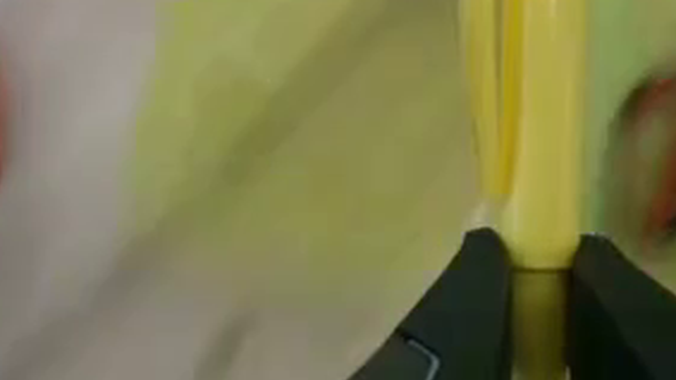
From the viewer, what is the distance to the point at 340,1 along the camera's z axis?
284 millimetres

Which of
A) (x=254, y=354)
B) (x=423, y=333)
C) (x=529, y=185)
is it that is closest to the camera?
(x=423, y=333)

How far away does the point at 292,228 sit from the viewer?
0.26 m

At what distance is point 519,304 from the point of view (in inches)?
3.75

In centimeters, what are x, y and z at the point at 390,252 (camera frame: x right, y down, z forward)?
(1.9, 2.0, 26.0)

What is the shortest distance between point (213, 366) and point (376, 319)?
52 millimetres

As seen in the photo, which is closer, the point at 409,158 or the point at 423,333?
the point at 423,333

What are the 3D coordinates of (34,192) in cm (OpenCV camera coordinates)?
(-9.6, 0.0, 27.1)

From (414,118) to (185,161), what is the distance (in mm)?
79

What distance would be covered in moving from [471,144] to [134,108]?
116 millimetres

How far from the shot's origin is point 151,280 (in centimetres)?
26.2

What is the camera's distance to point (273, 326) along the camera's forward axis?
256mm

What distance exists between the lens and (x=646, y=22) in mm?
277

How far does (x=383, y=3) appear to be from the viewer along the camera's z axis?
0.28m

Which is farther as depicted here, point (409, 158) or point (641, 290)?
point (409, 158)

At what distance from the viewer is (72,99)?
0.28 m

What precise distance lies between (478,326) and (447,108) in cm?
20.1

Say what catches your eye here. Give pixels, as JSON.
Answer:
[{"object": "yellow pen", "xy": [526, 10]}]
